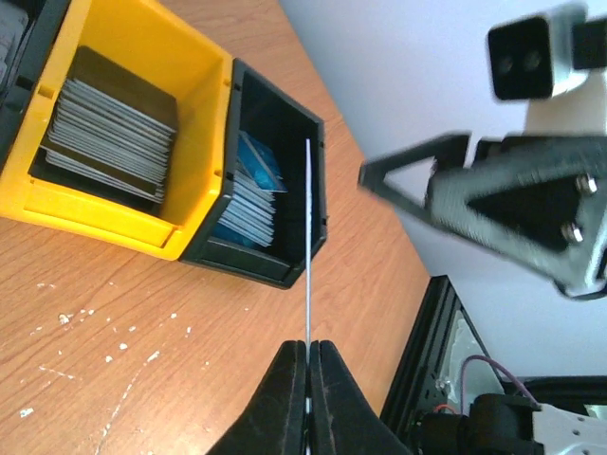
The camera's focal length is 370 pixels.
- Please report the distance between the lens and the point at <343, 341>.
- Around 44.7 centimetres.
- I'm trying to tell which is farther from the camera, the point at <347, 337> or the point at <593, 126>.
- The point at <347, 337>.
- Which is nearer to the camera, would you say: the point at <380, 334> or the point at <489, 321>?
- The point at <380, 334>.
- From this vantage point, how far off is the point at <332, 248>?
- Around 48.1 centimetres.
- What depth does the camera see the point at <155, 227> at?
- Around 26.5 centimetres.
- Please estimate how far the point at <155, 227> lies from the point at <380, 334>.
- Around 35.3 centimetres.
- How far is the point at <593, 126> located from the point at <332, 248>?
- Around 32.4 centimetres.
